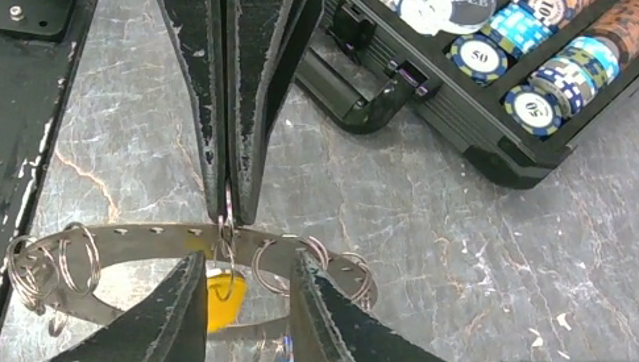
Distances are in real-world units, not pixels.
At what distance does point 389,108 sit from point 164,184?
6.40 inches

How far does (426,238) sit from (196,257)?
280mm

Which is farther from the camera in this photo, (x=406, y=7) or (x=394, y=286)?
(x=406, y=7)

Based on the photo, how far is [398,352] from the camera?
0.084 m

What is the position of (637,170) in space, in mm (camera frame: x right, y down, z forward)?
(239, -8, 461)

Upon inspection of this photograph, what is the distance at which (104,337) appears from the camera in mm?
86

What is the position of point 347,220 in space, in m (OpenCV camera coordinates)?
(0.018, 0.027, 0.390)

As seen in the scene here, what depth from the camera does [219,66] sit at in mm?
139

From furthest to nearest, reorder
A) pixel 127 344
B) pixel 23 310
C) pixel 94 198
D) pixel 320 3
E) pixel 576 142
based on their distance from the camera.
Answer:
pixel 576 142, pixel 94 198, pixel 23 310, pixel 320 3, pixel 127 344

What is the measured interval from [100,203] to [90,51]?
0.129 metres

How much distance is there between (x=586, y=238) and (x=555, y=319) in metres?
0.070

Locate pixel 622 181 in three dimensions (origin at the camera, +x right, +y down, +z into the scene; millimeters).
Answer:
(225, 0, 454)

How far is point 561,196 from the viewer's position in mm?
435

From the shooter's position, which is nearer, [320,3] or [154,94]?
[320,3]

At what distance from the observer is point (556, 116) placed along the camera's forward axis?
401mm

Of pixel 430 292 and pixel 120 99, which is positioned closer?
pixel 430 292

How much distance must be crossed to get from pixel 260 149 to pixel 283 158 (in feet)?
0.818

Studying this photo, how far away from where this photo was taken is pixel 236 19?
5.23 inches

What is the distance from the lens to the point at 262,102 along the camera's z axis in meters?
0.146

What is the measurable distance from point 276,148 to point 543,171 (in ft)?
0.578

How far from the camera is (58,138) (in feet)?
1.234

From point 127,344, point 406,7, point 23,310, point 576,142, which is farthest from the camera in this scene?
point 406,7

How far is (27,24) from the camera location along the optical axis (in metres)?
0.405
